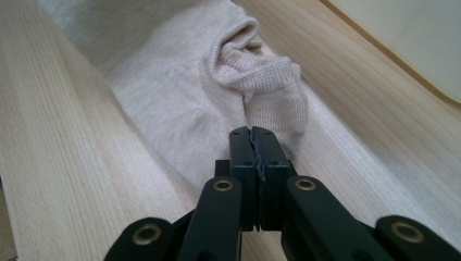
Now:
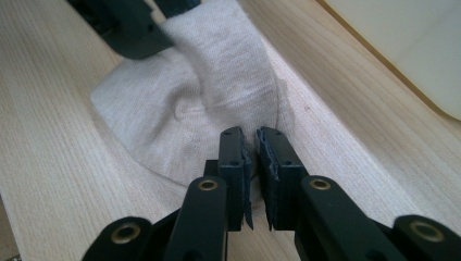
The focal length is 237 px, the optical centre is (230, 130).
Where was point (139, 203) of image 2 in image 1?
[125, 198]
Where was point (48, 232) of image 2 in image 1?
[41, 224]
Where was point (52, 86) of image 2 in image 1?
[54, 88]
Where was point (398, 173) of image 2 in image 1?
[396, 166]
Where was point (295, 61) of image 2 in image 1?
[285, 53]
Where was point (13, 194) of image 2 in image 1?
[14, 188]
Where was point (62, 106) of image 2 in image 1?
[61, 105]
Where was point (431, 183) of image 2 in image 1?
[435, 177]
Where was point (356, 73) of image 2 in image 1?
[350, 62]
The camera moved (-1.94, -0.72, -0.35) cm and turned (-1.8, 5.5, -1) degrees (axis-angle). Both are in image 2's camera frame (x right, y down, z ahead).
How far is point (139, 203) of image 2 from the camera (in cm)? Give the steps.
Same point in image 1: (125, 198)
Lens distortion: small
Without the rotation = (125, 198) rotated by (1.8, -5.5, 1) degrees = (96, 191)
Shift in x = 96 - 139 = -43 px
Pixels from centre = 96 - 230 = -134 px
Depth = (focal length · move right - pixels from centre · move ahead) / shift = (237 · (-1.94) - (-134) · (-0.35)) / (-43) = (-459.78 - 46.9) / (-43) = -506.68 / (-43) = 11.8 cm
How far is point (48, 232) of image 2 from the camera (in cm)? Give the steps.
Same point in image 1: (41, 224)
Lens distortion: small
Without the rotation = (41, 224) rotated by (1.8, -5.5, 1) degrees = (2, 220)
Shift in x = 2 - 48 = -46 px
Pixels from centre = 2 - 230 = -228 px
Depth = (focal length · move right - pixels from centre · move ahead) / shift = (237 · (-1.94) - (-228) · (-0.35)) / (-46) = (-459.78 - 79.8) / (-46) = -539.58 / (-46) = 11.7 cm
